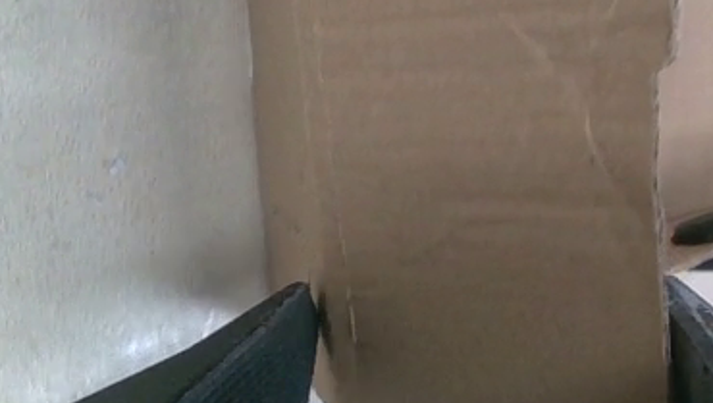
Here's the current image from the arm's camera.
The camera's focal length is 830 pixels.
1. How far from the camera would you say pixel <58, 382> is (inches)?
7.4 in
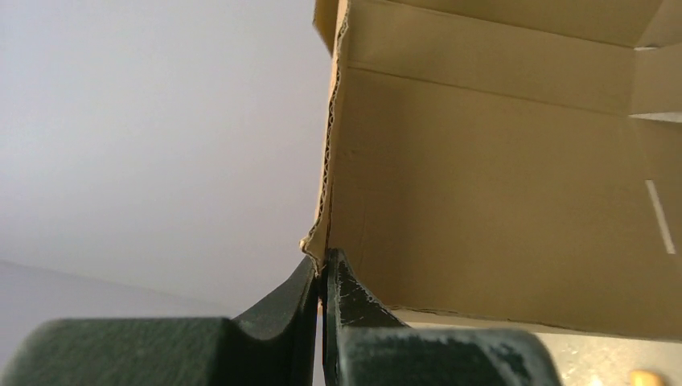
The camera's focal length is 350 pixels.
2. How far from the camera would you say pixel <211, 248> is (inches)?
27.3 in
